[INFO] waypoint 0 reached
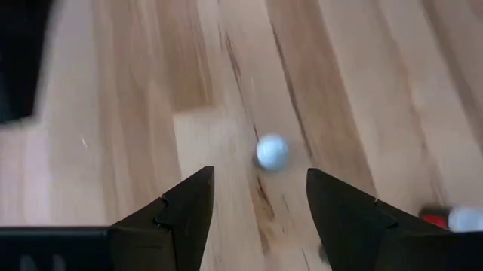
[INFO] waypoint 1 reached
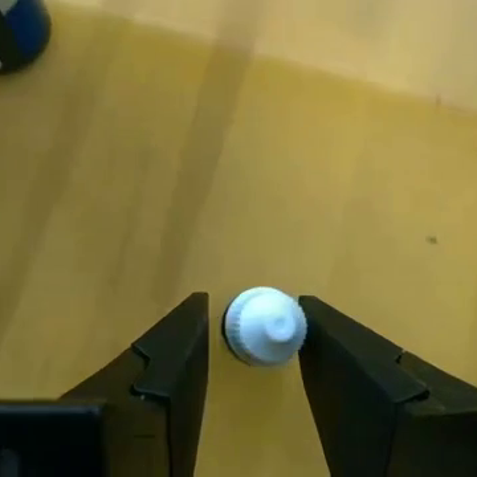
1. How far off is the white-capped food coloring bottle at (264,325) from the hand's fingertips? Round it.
1 inch
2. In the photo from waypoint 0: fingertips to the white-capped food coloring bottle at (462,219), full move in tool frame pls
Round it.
5 inches to the right / 1 inch down / 1 inch forward
